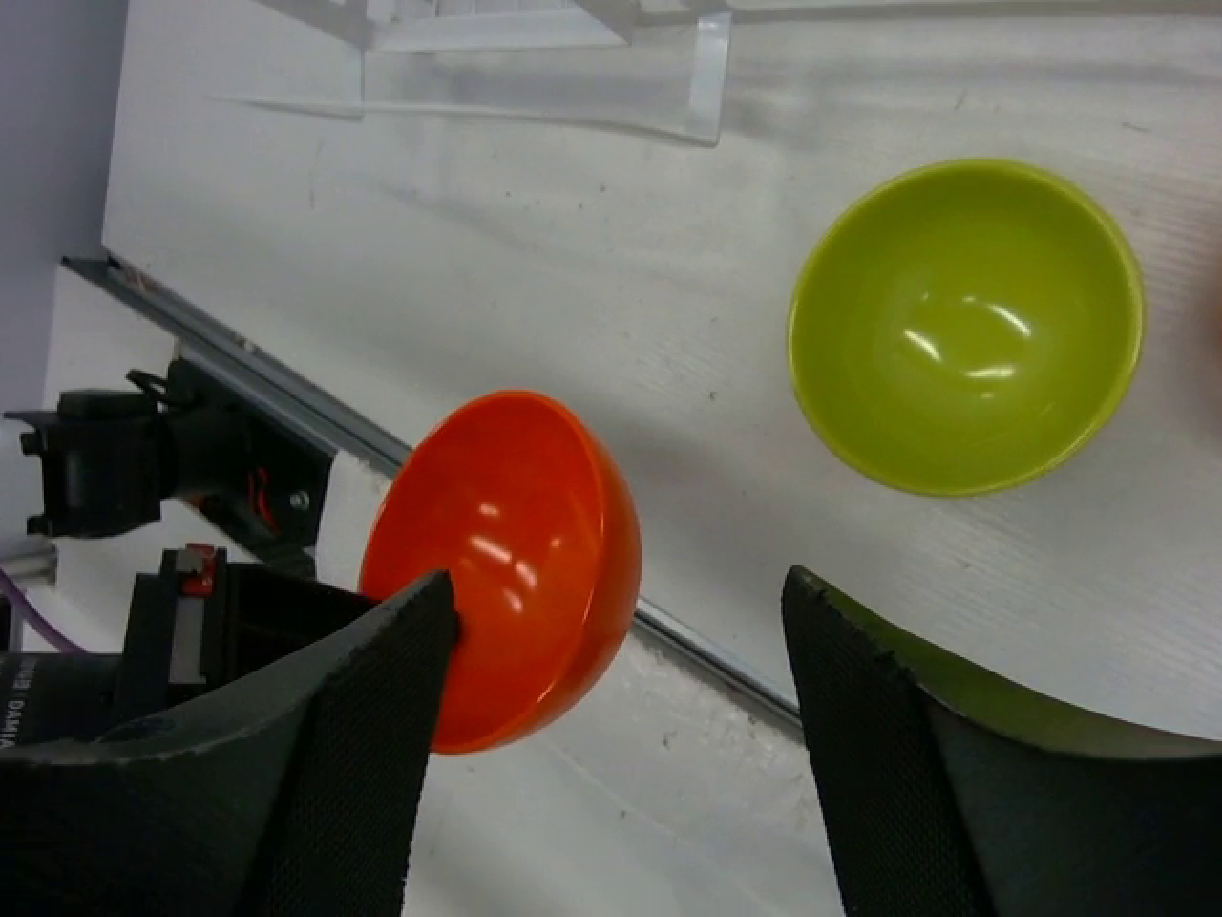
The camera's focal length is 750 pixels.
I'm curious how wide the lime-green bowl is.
109 mm.
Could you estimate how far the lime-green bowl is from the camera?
282 mm.
